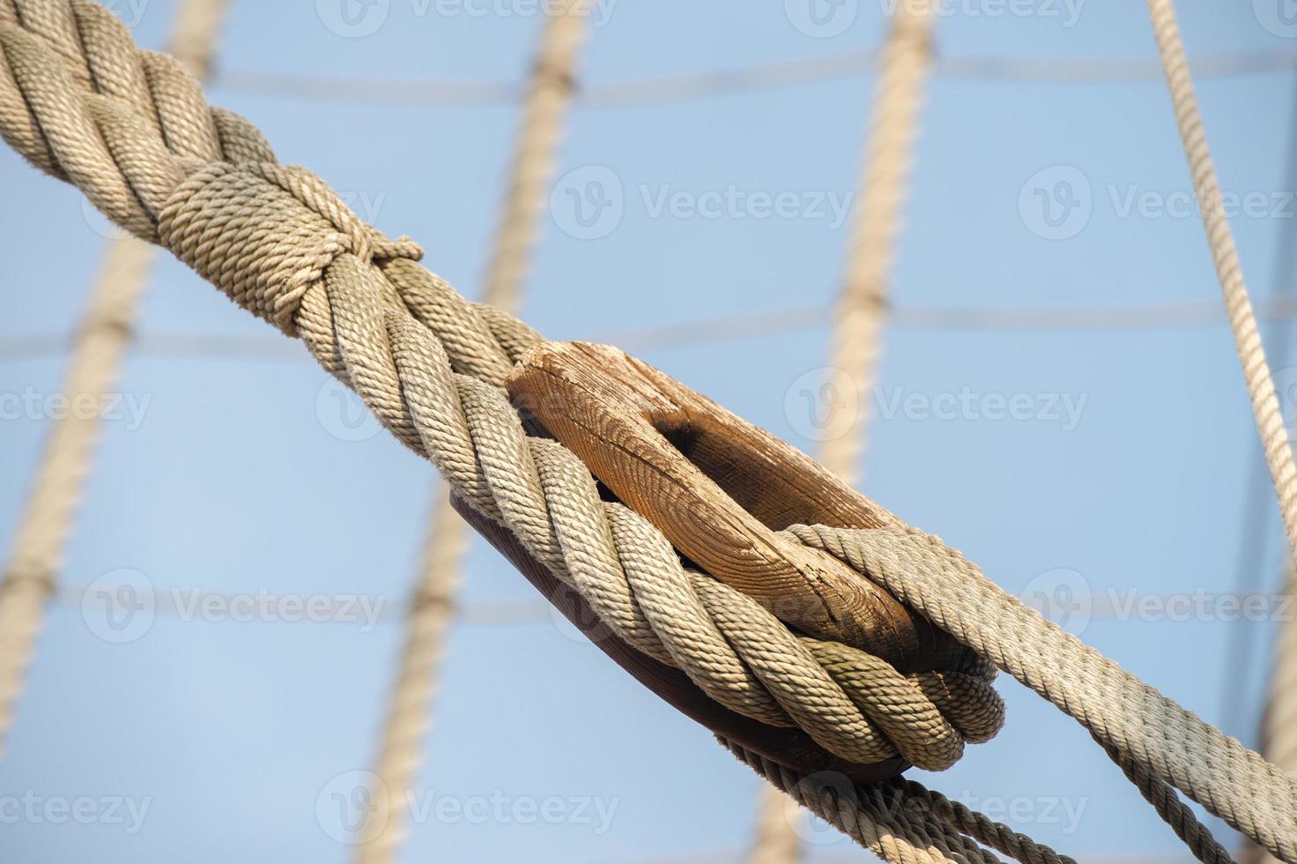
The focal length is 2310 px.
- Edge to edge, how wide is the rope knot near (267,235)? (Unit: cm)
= 6.2
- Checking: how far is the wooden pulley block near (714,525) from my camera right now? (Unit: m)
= 0.850
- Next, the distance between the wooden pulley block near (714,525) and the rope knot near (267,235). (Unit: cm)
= 23.5
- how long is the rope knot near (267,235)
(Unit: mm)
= 107
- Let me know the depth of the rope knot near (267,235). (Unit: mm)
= 946
